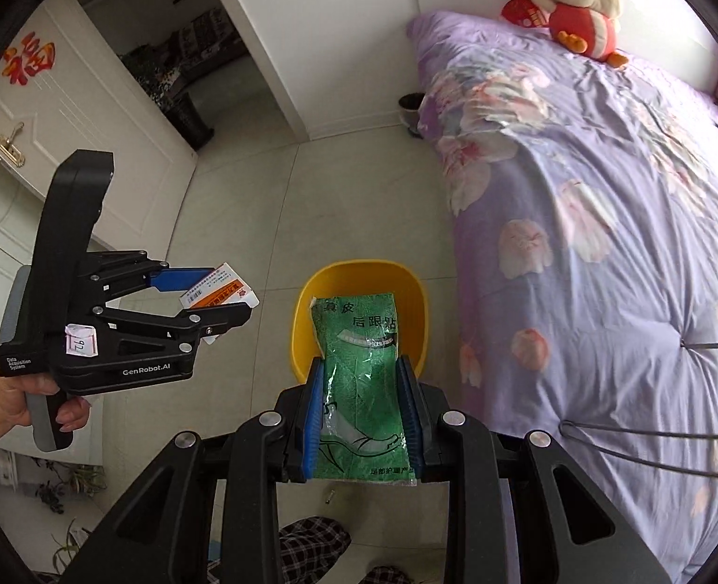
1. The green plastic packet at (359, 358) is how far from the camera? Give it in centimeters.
It's 12 centimeters away.
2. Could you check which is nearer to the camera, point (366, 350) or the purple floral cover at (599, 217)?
Should be point (366, 350).
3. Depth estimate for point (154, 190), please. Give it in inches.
Looks like 46 inches.
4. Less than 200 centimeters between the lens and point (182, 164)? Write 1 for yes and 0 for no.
1
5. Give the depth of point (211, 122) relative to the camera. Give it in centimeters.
Point (211, 122) sits about 179 centimeters away.
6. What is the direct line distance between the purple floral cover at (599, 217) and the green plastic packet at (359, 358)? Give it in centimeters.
Close to 38 centimeters.
